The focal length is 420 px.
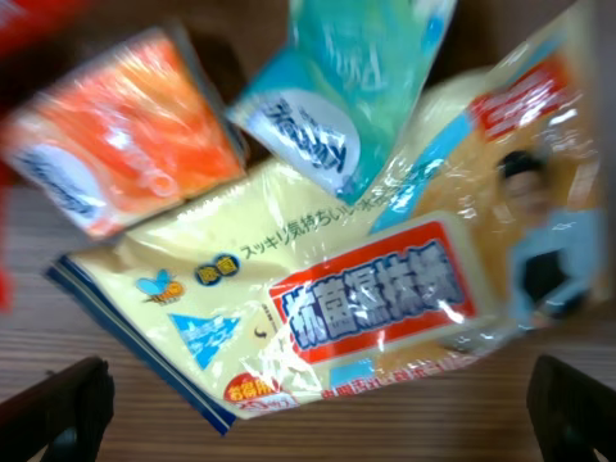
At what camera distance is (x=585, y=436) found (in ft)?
0.24

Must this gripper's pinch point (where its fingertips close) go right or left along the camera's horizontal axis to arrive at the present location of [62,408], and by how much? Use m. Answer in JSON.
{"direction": "left", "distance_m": 0.049}

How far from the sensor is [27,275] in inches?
7.38

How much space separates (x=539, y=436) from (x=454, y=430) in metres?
0.19

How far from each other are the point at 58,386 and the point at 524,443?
0.29 metres

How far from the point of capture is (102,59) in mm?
141

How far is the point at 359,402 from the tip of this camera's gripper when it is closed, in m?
0.16

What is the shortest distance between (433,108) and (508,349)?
0.498 ft

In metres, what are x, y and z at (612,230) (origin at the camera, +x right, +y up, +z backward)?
(0.139, 0.000, -0.184)

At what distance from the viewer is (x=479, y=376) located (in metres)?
0.23

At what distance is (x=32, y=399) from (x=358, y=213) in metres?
0.11

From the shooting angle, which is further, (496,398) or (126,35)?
(496,398)

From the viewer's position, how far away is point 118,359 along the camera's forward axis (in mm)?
217

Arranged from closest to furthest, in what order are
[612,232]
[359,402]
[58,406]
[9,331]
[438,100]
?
[58,406]
[438,100]
[612,232]
[9,331]
[359,402]

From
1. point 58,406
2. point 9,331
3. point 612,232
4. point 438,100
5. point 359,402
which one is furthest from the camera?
point 359,402

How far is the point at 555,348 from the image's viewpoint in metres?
0.22

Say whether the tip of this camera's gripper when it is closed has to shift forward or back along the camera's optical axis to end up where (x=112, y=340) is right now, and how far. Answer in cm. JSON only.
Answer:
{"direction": "forward", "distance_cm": 11.5}

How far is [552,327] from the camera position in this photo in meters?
0.21

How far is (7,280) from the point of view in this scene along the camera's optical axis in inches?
7.41

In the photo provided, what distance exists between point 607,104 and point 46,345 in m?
0.27

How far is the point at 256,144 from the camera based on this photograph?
0.513 ft

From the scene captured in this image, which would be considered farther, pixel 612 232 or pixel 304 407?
pixel 304 407

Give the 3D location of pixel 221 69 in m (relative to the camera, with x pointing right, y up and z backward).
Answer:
(-0.030, 0.055, -0.144)

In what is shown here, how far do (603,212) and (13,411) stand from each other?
0.21m

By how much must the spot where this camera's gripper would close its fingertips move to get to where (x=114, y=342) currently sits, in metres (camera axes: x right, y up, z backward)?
(-0.099, -0.022, -0.115)

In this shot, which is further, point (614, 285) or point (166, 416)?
point (166, 416)

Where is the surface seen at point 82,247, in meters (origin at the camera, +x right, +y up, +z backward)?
(-0.096, -0.007, -0.180)
